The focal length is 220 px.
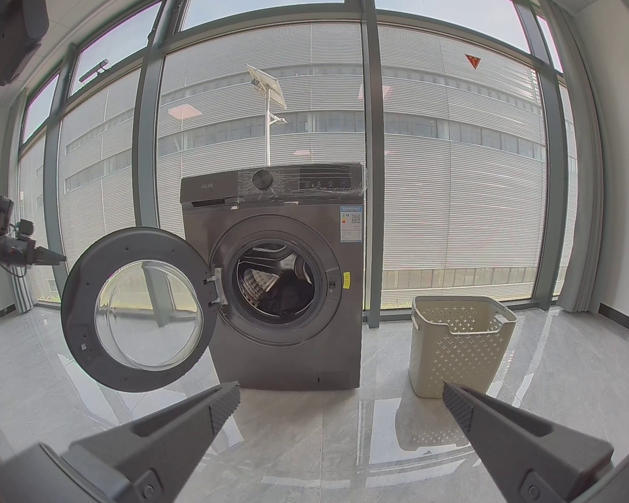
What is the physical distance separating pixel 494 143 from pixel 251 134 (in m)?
1.53

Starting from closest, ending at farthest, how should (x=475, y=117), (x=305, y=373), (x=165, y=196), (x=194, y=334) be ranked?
(x=194, y=334) → (x=305, y=373) → (x=475, y=117) → (x=165, y=196)

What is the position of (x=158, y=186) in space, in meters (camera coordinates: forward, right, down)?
(1.312, -1.059, -0.456)

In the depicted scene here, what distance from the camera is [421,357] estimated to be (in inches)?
25.42

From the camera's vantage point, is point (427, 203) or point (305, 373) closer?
point (305, 373)

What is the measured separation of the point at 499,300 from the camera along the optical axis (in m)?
1.29

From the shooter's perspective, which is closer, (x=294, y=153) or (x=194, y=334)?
(x=194, y=334)

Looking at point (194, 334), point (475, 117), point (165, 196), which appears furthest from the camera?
point (165, 196)

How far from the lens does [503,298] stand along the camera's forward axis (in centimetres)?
128.5

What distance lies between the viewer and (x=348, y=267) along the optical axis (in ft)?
2.16

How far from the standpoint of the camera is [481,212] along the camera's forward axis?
1167 millimetres

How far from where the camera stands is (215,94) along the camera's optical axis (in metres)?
1.19

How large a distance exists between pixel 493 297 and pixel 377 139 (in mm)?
1383

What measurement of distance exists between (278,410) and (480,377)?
2.516 ft

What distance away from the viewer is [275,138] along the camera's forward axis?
121.6 centimetres

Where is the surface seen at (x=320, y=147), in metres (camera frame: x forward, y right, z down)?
(1.207, 0.027, -0.595)

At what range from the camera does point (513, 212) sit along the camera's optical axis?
3.758ft

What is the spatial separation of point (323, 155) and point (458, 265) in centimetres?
108.5

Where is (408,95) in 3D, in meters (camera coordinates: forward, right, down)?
(1.072, 0.520, -0.931)

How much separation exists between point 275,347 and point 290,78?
144.1 cm

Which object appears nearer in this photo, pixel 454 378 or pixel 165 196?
pixel 454 378

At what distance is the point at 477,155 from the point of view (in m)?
1.10

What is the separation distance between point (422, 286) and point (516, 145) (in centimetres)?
121.2
